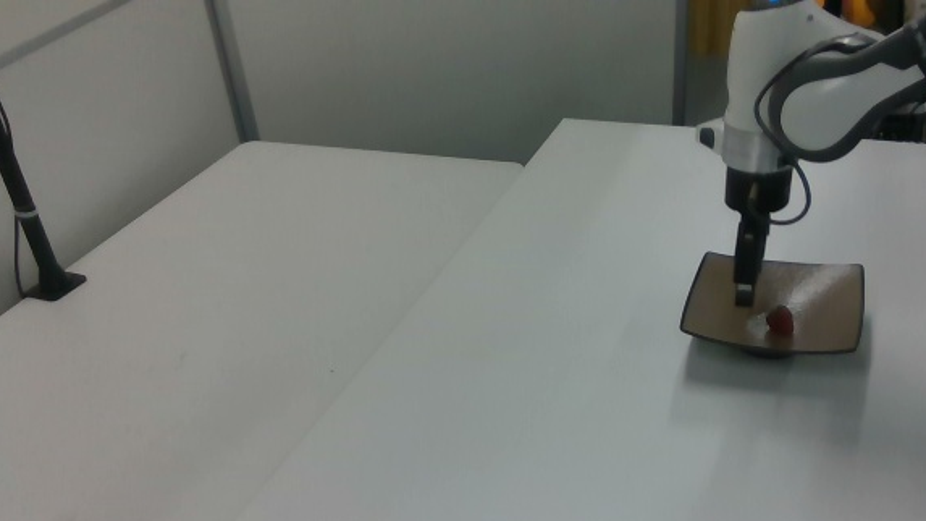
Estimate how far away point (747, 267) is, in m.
1.272
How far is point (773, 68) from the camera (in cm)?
104.2
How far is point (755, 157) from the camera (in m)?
1.101
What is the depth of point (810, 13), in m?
1.019
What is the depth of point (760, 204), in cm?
113.9
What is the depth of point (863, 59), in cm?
92.1
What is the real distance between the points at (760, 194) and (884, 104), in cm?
21.7
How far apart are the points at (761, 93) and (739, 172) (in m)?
0.108
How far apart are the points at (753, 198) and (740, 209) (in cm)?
2.2
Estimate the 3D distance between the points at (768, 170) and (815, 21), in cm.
16.3
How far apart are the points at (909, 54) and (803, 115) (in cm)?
10.5
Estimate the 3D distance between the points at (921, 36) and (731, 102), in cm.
24.3
